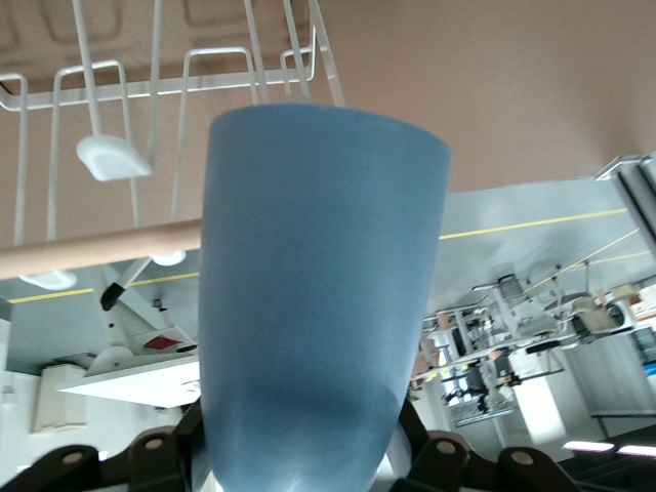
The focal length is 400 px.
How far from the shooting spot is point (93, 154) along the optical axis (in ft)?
0.46

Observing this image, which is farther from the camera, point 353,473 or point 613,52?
point 613,52

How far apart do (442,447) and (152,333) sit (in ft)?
5.77

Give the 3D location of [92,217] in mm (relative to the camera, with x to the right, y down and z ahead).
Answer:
(-267, -37, 442)

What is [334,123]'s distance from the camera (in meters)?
0.09

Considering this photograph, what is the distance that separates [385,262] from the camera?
108 millimetres

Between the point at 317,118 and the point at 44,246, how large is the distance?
14.8 centimetres

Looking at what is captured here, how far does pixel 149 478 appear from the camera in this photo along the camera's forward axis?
90mm

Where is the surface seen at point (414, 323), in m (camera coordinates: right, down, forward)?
(0.025, 0.022, 0.121)

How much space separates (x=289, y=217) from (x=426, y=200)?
0.04 m

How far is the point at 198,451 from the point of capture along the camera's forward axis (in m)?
0.12

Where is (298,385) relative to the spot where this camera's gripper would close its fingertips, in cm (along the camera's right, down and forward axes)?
(0.1, -2.5, -5.4)

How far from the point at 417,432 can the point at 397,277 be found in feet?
0.16

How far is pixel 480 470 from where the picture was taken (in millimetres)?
101

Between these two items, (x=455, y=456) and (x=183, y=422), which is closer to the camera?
(x=455, y=456)

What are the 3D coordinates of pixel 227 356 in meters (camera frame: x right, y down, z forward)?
(-0.030, 0.030, 0.114)

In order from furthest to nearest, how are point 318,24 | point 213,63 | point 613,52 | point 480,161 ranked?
point 480,161 > point 613,52 > point 213,63 > point 318,24

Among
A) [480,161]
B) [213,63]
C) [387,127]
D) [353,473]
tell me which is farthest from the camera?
[480,161]

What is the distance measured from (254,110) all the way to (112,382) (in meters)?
1.67

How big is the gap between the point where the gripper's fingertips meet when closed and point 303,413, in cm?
5.5

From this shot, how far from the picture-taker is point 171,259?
19.9 centimetres

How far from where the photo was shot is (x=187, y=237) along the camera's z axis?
7.03 inches

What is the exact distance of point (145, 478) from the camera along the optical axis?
9.0 centimetres

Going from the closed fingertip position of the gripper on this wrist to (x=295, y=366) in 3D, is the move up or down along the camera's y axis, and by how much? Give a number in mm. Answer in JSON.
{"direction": "up", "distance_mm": 31}

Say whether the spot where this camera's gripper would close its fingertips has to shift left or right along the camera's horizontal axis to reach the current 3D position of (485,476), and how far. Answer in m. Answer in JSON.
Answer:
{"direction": "right", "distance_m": 0.050}

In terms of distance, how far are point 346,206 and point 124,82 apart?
0.25 m

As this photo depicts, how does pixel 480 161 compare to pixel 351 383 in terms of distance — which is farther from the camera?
pixel 480 161
